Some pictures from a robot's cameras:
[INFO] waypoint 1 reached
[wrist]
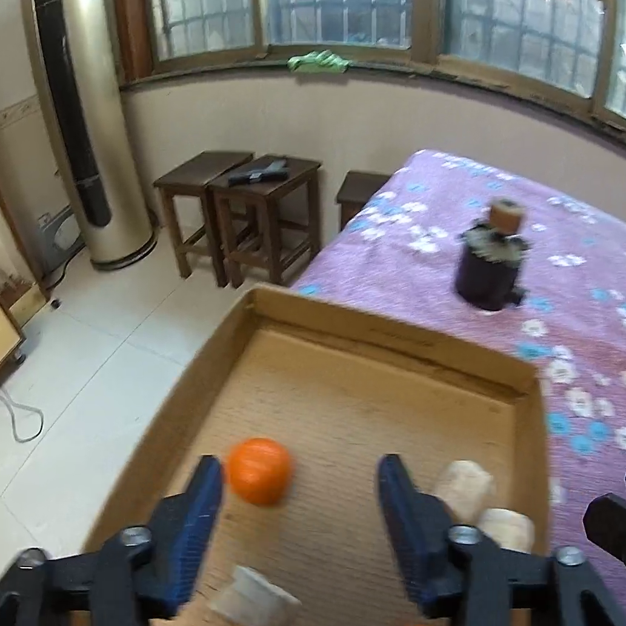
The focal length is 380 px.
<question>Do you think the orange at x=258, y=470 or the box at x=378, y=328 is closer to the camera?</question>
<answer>orange</answer>
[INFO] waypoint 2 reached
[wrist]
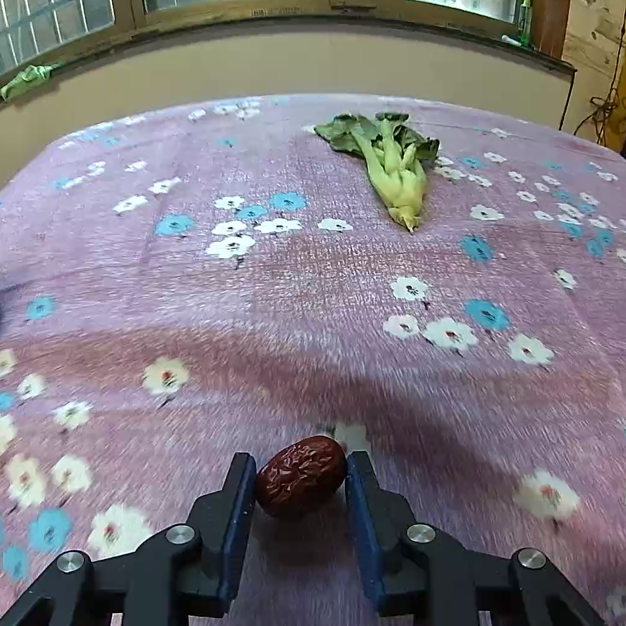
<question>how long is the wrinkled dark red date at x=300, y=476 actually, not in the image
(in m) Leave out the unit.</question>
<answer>0.032</answer>
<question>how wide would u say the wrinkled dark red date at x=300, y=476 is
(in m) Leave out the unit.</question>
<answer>0.022</answer>
